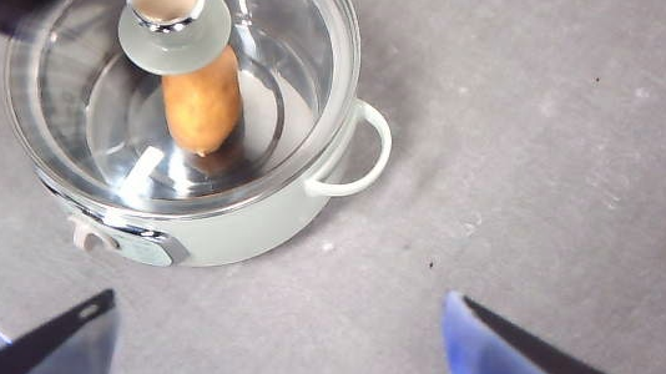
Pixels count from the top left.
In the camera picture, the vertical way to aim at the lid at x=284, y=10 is up.
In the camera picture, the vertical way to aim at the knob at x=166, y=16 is up.
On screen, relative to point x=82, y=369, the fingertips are higher.
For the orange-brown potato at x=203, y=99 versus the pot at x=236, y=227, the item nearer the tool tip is the pot.
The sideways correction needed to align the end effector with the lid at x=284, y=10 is 3 mm right.
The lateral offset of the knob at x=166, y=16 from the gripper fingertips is 66 mm left.
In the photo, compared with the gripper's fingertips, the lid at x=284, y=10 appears higher.
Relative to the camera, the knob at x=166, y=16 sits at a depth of 326 mm.
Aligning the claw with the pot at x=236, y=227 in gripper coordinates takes 30 mm left and 83 mm down.
